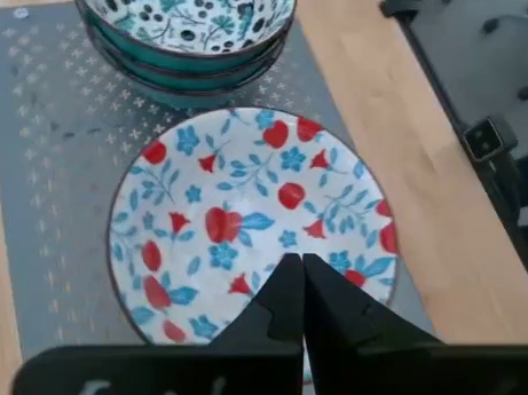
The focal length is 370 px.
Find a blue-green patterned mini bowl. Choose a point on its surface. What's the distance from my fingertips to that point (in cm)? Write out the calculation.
Where the fingertips would meet: at (304, 275), depth: about 11.0 cm
Blue-green patterned mini bowl: at (189, 36), depth: about 23.4 cm
Forward = object depth - fingertip depth = 23.4 - 11.0 = 12.4 cm
Right of the fingertips: about -6.1 cm
Down from the fingertips: about -12.9 cm
Distance = sqrt(forward^2 + right^2 + down^2) = sqrt(12.4^2 + (-6.1)^2 + (-12.9)^2) = 18.9 cm
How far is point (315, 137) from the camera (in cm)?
17.8
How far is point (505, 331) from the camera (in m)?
0.402
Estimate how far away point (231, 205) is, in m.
0.197
